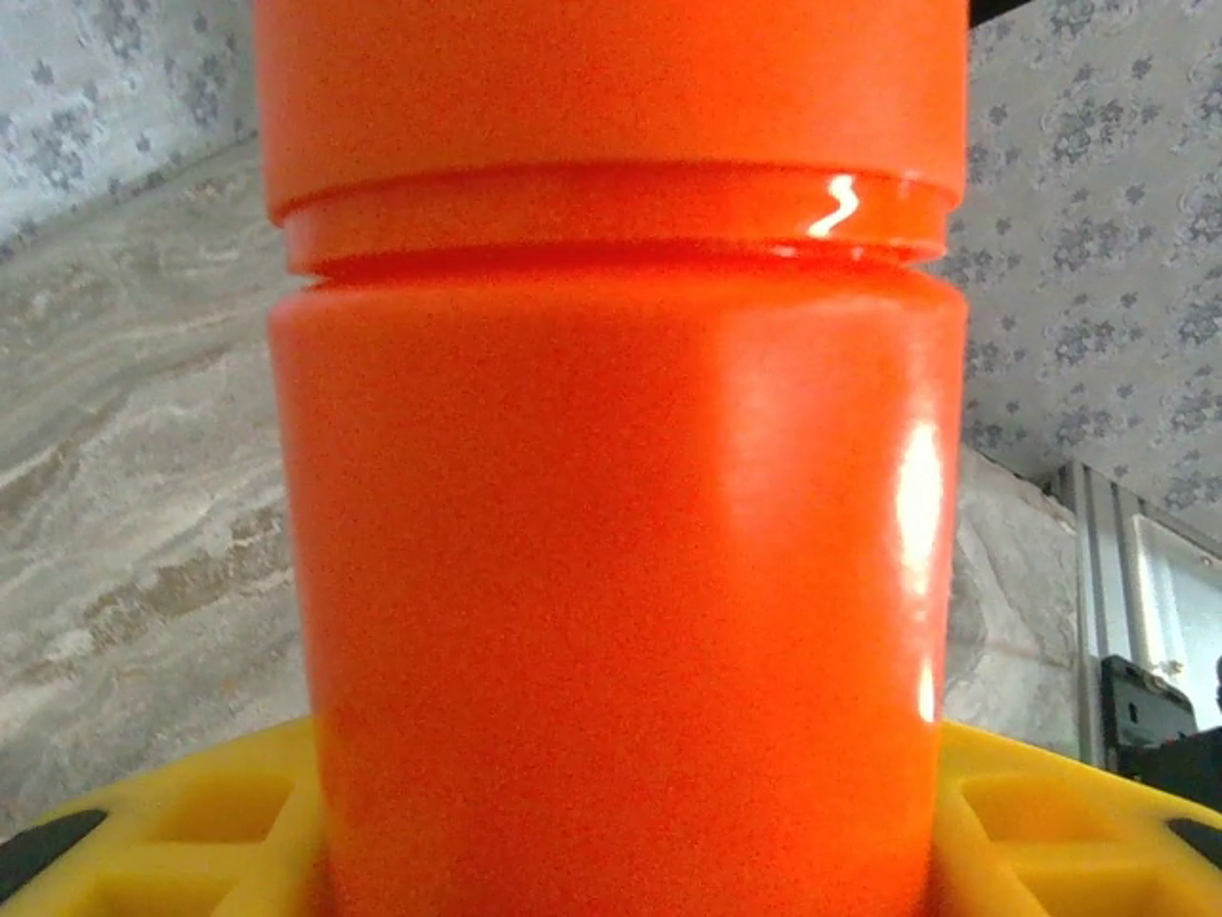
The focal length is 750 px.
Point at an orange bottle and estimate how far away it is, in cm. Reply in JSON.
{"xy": [617, 362], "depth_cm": 4.5}
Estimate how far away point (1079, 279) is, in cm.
59.3
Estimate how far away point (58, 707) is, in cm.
30.4
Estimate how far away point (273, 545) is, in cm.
37.8
